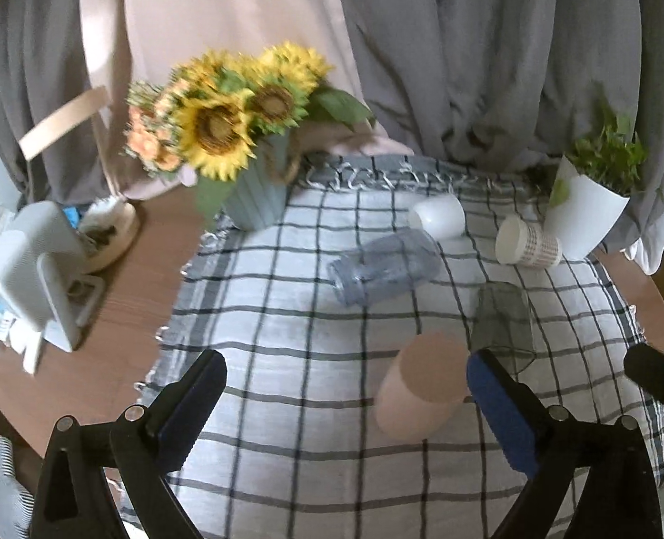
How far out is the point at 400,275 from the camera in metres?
0.32

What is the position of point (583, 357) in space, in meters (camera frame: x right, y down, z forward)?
(0.330, 0.118, 0.266)

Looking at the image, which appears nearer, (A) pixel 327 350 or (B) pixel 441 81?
(A) pixel 327 350

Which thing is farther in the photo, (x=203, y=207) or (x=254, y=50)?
(x=254, y=50)

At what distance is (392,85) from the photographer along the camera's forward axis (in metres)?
0.45

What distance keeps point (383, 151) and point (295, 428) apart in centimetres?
49.2

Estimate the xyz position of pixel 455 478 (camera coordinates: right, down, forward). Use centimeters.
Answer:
(11.4, 19.8, 20.5)

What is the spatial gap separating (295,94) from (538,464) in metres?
0.34

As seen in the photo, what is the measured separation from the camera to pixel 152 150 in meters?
0.24

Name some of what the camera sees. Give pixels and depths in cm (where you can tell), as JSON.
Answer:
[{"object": "bluish clear cup", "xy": [382, 272]}, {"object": "white cup", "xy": [437, 215], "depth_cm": 38.0}, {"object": "patterned paper cup", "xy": [528, 241], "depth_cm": 33.7}, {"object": "pink cup", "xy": [421, 386], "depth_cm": 17.6}, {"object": "sunflower vase", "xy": [254, 203], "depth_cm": 40.9}, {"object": "white appliance", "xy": [40, 269]}]

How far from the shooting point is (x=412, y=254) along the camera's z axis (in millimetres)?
323

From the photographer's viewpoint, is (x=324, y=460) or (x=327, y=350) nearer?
(x=324, y=460)

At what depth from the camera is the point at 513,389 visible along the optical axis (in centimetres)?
7.4

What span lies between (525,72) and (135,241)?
2.382 feet

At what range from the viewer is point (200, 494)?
0.20 m

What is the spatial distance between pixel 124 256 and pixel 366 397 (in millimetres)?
469

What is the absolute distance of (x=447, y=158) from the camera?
0.51 meters

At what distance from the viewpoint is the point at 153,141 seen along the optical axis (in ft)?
0.79
